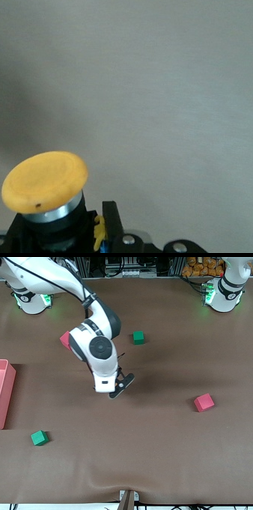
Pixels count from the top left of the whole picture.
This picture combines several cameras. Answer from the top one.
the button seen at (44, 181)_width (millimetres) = 39
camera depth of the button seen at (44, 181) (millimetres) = 128
